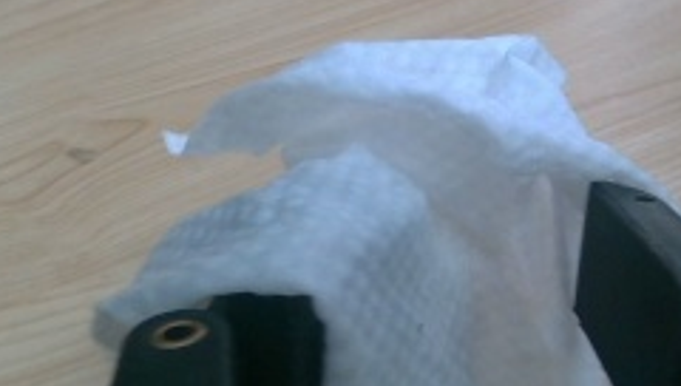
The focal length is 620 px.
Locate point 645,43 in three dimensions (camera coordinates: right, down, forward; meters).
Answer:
(0.105, -0.051, 0.203)

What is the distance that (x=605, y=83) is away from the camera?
19.4 centimetres

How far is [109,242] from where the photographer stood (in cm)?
18.0

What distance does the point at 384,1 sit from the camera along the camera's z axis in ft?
0.75

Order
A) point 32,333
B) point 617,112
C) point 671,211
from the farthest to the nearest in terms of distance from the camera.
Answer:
point 617,112, point 32,333, point 671,211

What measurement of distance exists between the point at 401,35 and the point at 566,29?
0.06 m

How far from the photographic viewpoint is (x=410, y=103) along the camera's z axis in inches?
4.60

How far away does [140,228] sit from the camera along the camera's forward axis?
0.596ft

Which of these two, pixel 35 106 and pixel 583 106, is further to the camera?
pixel 35 106

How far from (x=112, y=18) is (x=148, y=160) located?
73 mm

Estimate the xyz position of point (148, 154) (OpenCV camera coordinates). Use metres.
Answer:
(-0.058, -0.012, 0.198)

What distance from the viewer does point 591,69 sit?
19.8 cm

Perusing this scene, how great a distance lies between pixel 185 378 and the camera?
0.214ft

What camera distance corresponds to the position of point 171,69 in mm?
219

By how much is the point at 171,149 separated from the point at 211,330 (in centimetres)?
13.0

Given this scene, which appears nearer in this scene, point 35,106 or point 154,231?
point 154,231

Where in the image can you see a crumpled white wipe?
(415,151)

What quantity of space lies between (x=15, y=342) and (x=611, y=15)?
0.21 m
